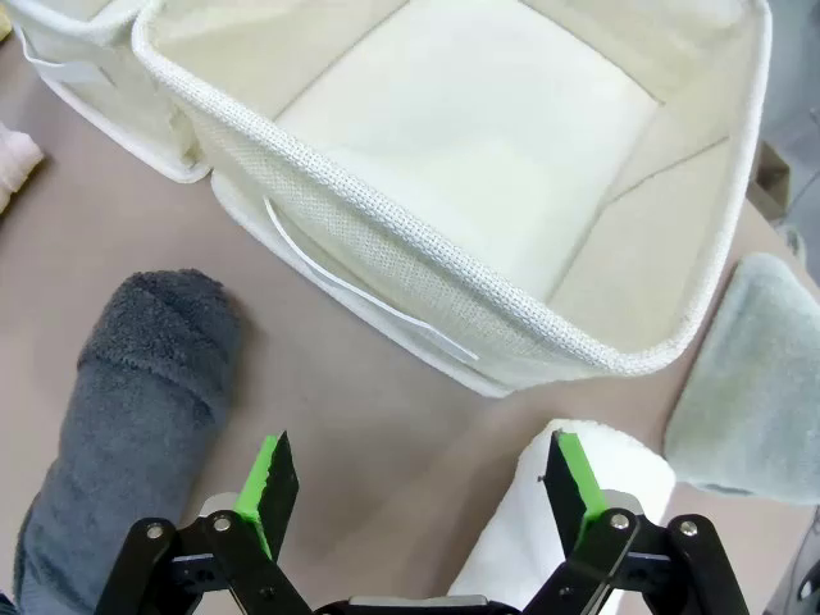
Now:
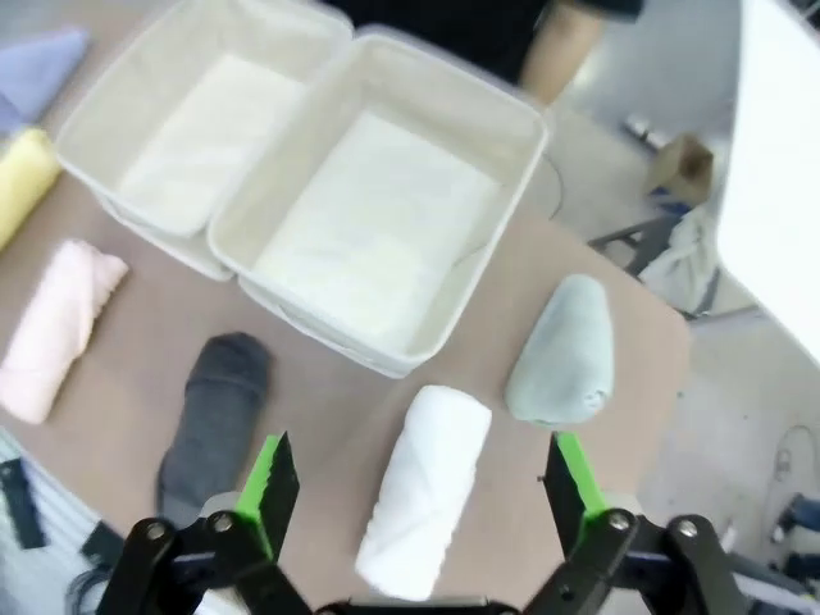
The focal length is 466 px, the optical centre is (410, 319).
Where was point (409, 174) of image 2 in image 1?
[527, 57]
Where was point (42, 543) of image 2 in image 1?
out of view
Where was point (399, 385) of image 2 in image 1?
[495, 410]
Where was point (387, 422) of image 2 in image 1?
[465, 477]
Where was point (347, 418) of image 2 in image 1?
[390, 465]
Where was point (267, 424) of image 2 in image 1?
[233, 458]
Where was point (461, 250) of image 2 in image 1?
[611, 183]
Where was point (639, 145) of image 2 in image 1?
hidden
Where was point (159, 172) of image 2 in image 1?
hidden
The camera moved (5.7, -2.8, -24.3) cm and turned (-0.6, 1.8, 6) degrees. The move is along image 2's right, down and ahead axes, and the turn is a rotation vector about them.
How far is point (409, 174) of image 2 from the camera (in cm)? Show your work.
Match in image 1: (527, 57)
Lens distortion: too large to triangulate
Depth: about 53.8 cm
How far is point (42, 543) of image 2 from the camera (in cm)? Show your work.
Match in image 1: out of view, so can't triangulate
Depth: about 51.1 cm
